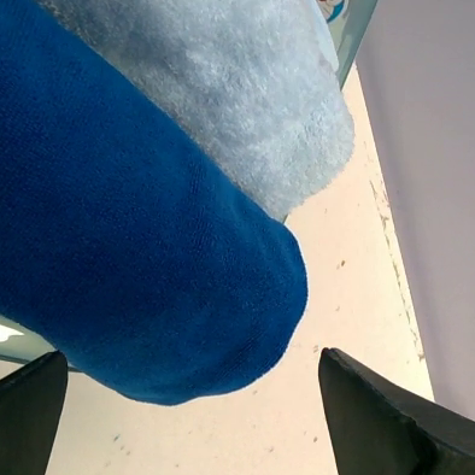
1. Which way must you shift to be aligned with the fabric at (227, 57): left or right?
Right.
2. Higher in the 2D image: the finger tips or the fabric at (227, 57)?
The fabric at (227, 57).
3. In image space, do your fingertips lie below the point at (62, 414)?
No.
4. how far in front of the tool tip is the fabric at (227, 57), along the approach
8.1cm.
